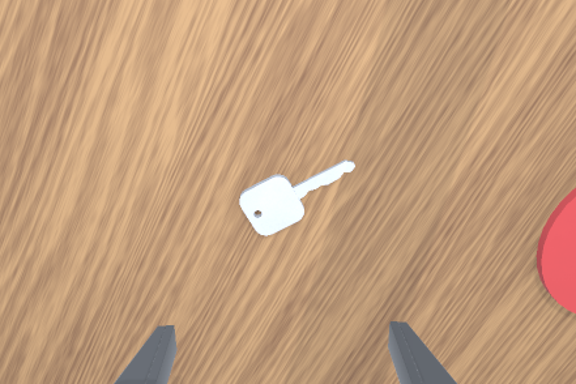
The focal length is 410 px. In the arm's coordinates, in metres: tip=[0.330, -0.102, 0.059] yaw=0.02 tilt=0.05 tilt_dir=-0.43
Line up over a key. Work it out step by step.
Key: at (284, 199)
Going straight down, the gripper lands at: (272, 210)
Offset right in the picture ≈ 0.006 m
Offset up in the picture ≈ 0.006 m
Picture right, in the arm's axes = (cos(yaw), sin(yaw)) = (cos(0.02), sin(0.02)) = (1.000, 0.020)
Picture up, in the arm's axes = (-sin(yaw), cos(yaw)) = (-0.020, 1.000)
Move = offset right * picture right + offset up * picture up = 0.006 * (1.000, 0.020) + 0.006 * (-0.020, 1.000) = (0.006, 0.006) m
Goal = tip + move = (0.330, -0.102) + (0.006, 0.006) = (0.336, -0.096) m
Length of the move = sqrt(0.006^2 + 0.006^2) = 0.008 m
Already lined up (within 0.02 m)? 0.008 < 0.02, so yes
